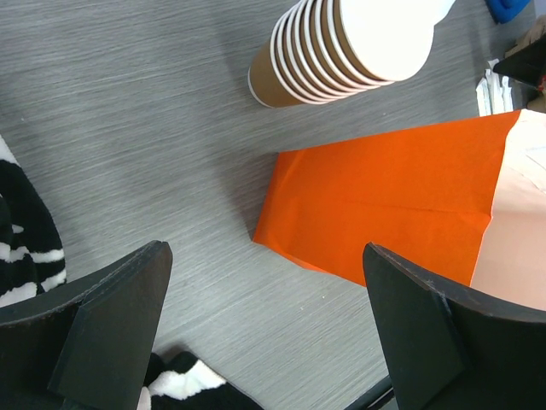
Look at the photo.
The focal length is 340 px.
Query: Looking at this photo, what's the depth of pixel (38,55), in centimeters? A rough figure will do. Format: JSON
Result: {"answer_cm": 29}
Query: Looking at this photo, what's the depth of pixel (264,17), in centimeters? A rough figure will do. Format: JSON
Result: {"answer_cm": 38}
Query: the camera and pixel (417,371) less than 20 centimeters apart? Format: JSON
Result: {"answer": true}
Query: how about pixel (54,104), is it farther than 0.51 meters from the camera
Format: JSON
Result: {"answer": false}
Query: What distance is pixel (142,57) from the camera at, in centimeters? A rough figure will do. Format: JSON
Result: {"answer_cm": 33}
